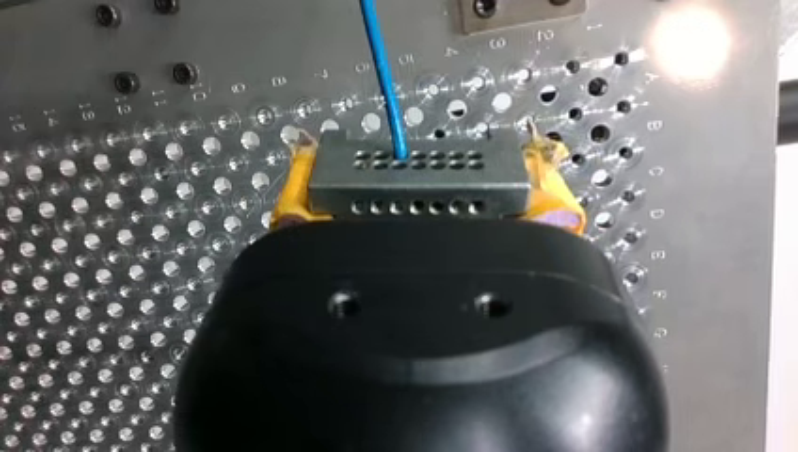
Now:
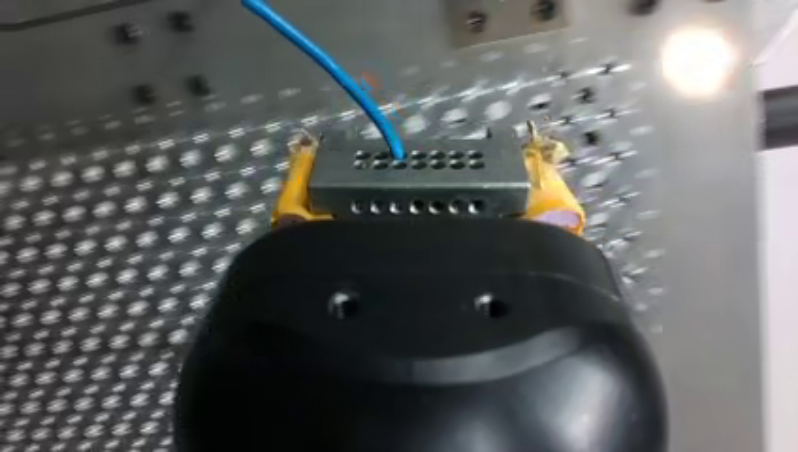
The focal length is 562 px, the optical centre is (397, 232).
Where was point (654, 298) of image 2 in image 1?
[656, 300]
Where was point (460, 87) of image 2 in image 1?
[462, 77]
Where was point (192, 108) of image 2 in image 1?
[177, 97]
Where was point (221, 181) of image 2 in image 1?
[208, 176]
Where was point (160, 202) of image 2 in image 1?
[143, 197]
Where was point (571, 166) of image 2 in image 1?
[575, 164]
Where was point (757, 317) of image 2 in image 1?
[769, 320]
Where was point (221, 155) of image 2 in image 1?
[208, 147]
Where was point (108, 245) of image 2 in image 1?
[83, 244]
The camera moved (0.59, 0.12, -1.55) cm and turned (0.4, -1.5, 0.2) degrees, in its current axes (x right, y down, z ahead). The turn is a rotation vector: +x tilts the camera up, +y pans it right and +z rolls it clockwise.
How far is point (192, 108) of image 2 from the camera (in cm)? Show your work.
Same point in image 1: (177, 97)
Lens distortion: small
Corrected for the turn = (177, 97) rotated by (-0.4, 1.5, -0.2) degrees = (194, 103)
Disparity in y = 103 - 108 = -5 px, too small to triangulate
Depth ≈ 29.0 cm
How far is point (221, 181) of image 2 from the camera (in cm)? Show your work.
Same point in image 1: (208, 176)
Lens distortion: small
Corrected for the turn = (208, 176) rotated by (-0.4, 1.5, -0.2) degrees = (224, 181)
Disparity in x = 224 - 221 = 3 px, too small to triangulate
Depth ≈ 30.0 cm
